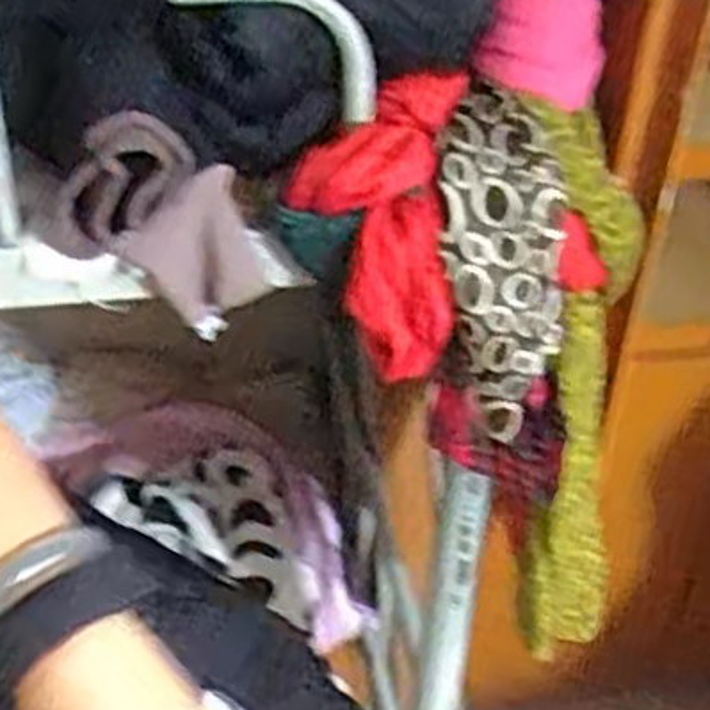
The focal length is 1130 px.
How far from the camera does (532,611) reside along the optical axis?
39.35 inches

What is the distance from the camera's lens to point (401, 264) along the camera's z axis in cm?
76.4

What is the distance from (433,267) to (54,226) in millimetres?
264

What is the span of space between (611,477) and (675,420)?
15.9 cm

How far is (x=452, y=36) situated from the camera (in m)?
0.768

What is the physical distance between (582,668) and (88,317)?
982mm

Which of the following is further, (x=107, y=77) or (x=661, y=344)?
(x=661, y=344)

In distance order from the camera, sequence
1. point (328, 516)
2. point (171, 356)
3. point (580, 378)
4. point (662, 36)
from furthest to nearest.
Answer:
point (171, 356), point (328, 516), point (580, 378), point (662, 36)

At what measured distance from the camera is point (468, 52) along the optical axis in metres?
0.775

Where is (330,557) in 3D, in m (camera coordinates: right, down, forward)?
(-0.034, 0.280, 1.554)

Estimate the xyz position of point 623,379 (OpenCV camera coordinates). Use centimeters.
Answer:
(36.2, 3.4, 152.6)

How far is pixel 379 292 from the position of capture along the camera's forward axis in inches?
30.64

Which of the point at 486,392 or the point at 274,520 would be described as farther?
the point at 274,520

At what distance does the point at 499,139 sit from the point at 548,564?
40.5 cm

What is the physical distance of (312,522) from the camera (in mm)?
1583

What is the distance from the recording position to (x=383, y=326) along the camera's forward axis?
2.564ft

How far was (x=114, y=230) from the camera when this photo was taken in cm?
77.0

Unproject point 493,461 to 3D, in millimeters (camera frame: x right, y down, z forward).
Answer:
(109, 84, 884)

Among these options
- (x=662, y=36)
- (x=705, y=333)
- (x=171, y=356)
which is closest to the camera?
(x=662, y=36)

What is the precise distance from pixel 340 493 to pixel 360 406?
0.127 meters

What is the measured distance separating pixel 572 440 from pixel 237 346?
86.8cm

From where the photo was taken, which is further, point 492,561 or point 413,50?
point 492,561

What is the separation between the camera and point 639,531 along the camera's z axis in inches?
67.62
